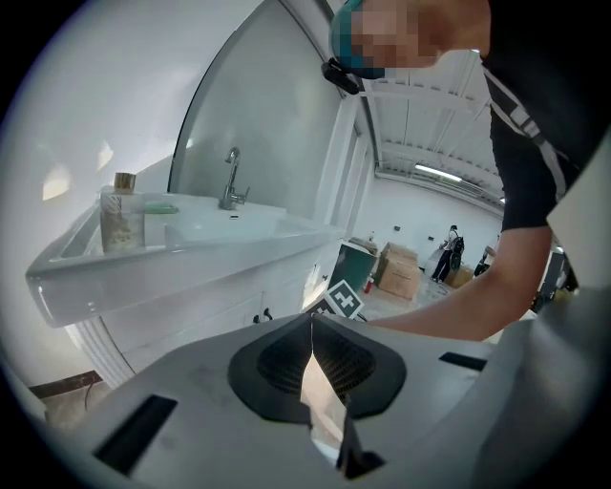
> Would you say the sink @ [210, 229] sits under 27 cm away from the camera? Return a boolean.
false
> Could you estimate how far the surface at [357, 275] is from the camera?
approx. 114.1 cm
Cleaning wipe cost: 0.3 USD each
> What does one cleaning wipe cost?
0.3 USD
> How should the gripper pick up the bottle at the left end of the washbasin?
Grip it gently around the body and keep it upright so it doesn't tip or slip.
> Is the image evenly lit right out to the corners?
No, the fisheye view goes dark at the corners.
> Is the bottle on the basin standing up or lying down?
standing upright
